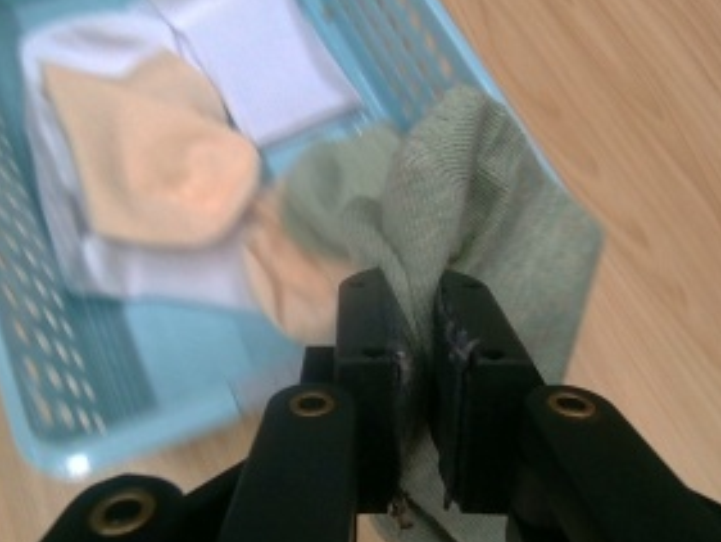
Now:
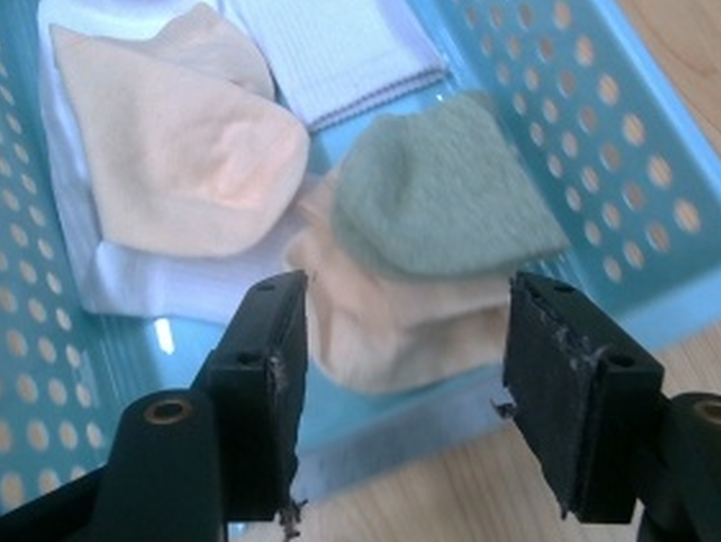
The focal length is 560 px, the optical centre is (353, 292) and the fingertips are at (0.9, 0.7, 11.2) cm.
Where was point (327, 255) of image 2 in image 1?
[277, 246]
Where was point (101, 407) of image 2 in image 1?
[90, 372]
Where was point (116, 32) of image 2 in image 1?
[94, 68]
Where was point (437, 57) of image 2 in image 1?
[355, 95]
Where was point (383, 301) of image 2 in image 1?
[323, 279]
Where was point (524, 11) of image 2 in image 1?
[420, 65]
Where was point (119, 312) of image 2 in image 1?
[103, 294]
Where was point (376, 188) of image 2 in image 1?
[316, 191]
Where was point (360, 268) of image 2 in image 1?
[304, 255]
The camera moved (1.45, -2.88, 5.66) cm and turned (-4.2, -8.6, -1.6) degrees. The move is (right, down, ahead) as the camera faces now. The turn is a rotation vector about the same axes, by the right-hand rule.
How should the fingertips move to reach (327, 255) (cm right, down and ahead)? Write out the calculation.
In image 1: (277, 246)
Lens distortion: small
Corrected for the turn = (277, 246) rotated by (4.2, 8.6, 1.6) degrees = (363, 204)
Parallax in y = 204 − 255 = -51 px
Pixels from centre = 204 − 292 = -88 px
Depth = (focal length × move down − pixels from centre × move ahead) / parallax = (560 × (-2.88) − (-88) × 5.66) / (-51) = (-1612.8 − (-498.08)) / (-51) = -1114.72 / (-51) = 21.9 cm
Right of the camera = (x − centre x) × depth / focal length = (327 − 353) × 21.9 / 560 = -1.0 cm
Down from the camera = (y − centre y) × depth / focal length = (255 − 292) × 21.9 / 560 = -1.4 cm
Offset = (right, down, depth) − fingertips = (-1.0, -1.4, 21.9) − (0.9, 0.7, 11.2) = (-1.9, -2.1, 10.7) cm
Between the fingers? no
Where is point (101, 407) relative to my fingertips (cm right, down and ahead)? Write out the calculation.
In image 1: (90, 372)
Lens distortion: small
Corrected for the turn = (90, 372) rotated by (4.2, 8.6, 1.6) degrees = (187, 321)
Parallax in x = 187 − 101 = 86 px
Pixels from centre = 187 − 353 = -166 px
Depth = (focal length × move right − pixels from centre × move ahead) / parallax = (560 × 1.45 − (-166) × 5.66) / 86 = (812 − (-939.56)) / 86 = 1751.56 / 86 = 20.4 cm
Right of the camera = (x − centre x) × depth / focal length = (101 − 353) × 20.4 / 560 = -9.2 cm
Down from the camera = (y − centre y) × depth / focal length = (407 − 292) × 20.4 / 560 = 4.2 cm
Offset = (right, down, depth) − fingertips = (-9.2, 4.2, 20.4) − (0.9, 0.7, 11.2) = (-10.1, 3.5, 9.2) cm
Between the fingers? no
